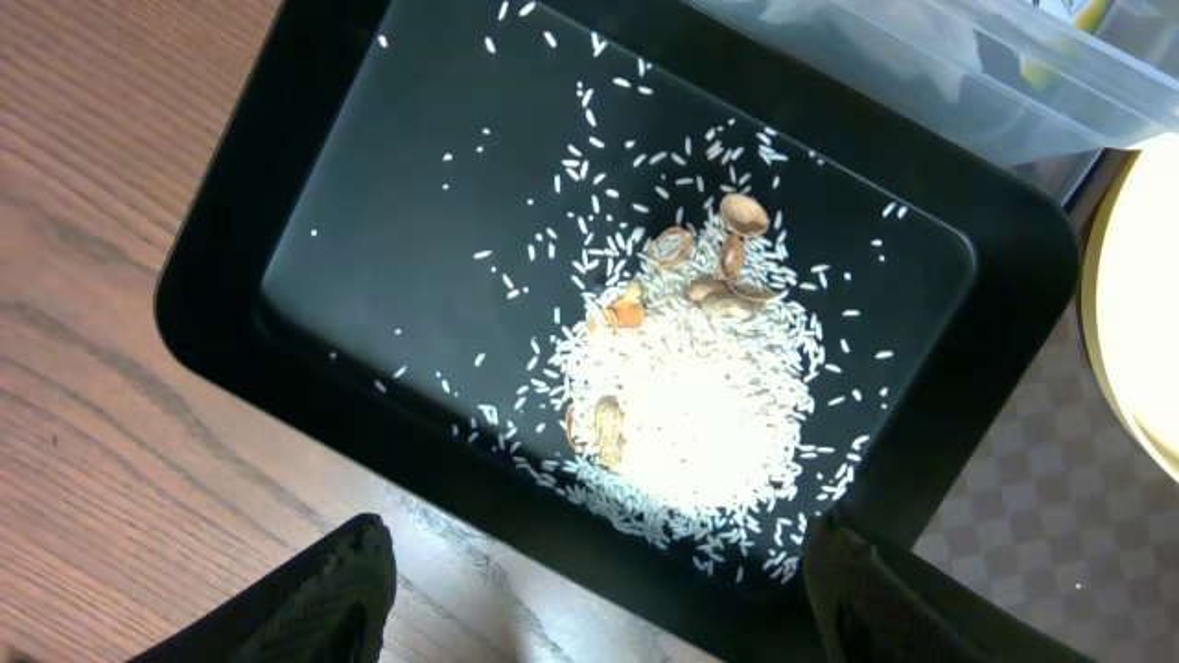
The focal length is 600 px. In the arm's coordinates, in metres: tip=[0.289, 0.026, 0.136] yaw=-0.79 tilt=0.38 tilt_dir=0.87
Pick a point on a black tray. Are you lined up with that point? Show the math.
Black tray: pixel (325, 291)
Going straight down, the gripper lands at: (604, 390)
Error right in the picture ≈ -0.115 m
Error up in the picture ≈ 0.038 m
Picture right, in the arm's axes = (cos(yaw), sin(yaw)) = (cos(-0.79), sin(-0.79)) = (0.704, -0.710)
Picture up, in the arm's axes = (-sin(yaw), cos(yaw)) = (0.710, 0.704)
Move = error right × picture right + error up × picture up = -0.115 × (0.704, -0.710) + 0.038 × (0.710, 0.704) = (-0.054, 0.108) m
Goal = tip + move = (0.289, 0.026) + (-0.054, 0.108) = (0.235, 0.134) m
Distance to move = √((-0.054)² + 0.108²) = 0.121 m
Lined up (within 0.02 m)? 0.121 ≥ 0.02, so no
